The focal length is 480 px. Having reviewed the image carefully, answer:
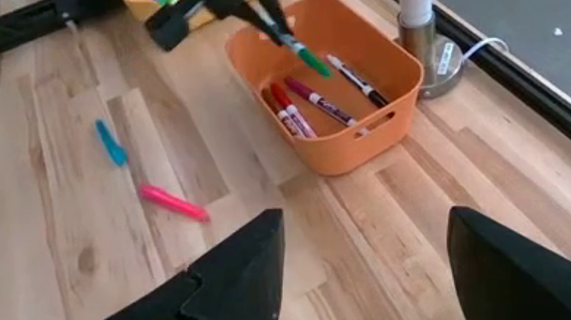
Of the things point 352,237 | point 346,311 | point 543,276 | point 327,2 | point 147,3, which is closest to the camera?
point 543,276

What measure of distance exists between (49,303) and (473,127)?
0.450 m

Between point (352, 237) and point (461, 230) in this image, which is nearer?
point (461, 230)

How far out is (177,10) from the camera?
0.407m

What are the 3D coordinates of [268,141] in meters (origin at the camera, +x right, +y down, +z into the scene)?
(-0.017, -0.022, 0.534)

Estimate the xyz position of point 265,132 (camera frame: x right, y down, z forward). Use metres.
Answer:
(-0.021, -0.032, 0.543)

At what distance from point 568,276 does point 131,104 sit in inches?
23.96

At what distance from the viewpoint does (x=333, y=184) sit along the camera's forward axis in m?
0.479

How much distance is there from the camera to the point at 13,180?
57.7 centimetres

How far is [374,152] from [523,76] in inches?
7.58

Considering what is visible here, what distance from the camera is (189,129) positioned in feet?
1.875

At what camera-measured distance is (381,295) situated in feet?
1.314

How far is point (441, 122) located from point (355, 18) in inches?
5.87

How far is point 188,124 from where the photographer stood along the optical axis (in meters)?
0.577

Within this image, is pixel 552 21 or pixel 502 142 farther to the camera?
pixel 552 21

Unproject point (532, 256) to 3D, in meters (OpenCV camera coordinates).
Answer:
(0.041, 0.016, 0.076)

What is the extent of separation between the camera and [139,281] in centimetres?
46.0

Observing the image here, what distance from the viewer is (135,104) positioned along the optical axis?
620 mm

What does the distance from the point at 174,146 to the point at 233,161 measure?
0.079 metres

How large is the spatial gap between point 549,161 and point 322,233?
0.231 m

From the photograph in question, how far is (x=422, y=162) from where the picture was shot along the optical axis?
1.549ft

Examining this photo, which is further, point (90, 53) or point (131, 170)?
point (90, 53)

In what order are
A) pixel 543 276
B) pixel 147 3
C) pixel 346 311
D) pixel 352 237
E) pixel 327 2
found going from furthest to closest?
pixel 147 3 > pixel 327 2 > pixel 352 237 > pixel 346 311 > pixel 543 276
